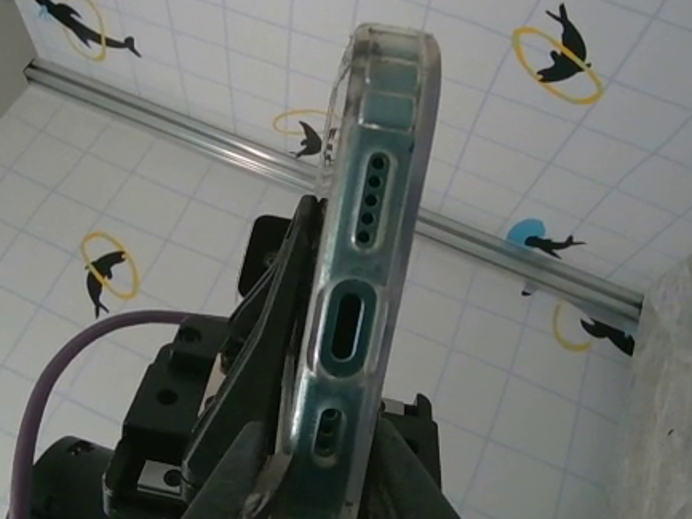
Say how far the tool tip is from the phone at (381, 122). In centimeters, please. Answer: My estimate: 5.2 cm.
